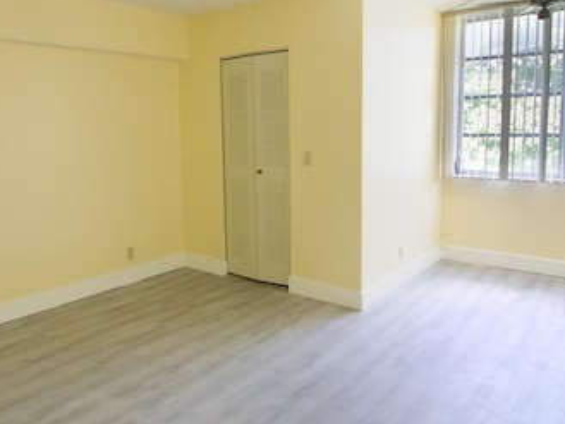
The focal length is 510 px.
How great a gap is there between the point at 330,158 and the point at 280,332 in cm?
151

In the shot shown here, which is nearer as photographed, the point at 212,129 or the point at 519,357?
the point at 519,357

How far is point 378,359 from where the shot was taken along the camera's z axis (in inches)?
141

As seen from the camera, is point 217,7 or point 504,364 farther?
point 217,7

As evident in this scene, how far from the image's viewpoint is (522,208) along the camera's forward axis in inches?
219

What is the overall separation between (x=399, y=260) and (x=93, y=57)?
347 centimetres

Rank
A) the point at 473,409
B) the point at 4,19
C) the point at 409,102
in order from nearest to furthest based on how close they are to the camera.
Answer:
the point at 473,409 → the point at 4,19 → the point at 409,102

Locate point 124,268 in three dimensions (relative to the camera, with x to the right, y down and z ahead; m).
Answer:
(-1.61, 0.57, 4.97)

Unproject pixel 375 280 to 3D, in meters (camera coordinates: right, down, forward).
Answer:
(0.78, 0.59, 4.66)

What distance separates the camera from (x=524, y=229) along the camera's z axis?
5581 millimetres

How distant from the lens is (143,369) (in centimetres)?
328

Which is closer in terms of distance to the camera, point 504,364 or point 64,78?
point 504,364

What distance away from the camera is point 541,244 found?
18.1ft

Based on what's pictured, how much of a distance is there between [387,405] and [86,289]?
2.89 meters

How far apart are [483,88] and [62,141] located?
4243 mm

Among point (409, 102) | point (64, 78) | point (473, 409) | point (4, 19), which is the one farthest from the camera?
point (409, 102)

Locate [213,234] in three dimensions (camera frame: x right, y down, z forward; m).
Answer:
(-0.76, 0.24, 5.40)

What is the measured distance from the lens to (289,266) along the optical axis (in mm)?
4865

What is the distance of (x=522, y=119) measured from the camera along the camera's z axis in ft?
17.7

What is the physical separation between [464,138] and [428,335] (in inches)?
101

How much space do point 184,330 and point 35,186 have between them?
1.78 m

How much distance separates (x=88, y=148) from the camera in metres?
4.52

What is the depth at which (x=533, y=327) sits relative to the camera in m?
4.22
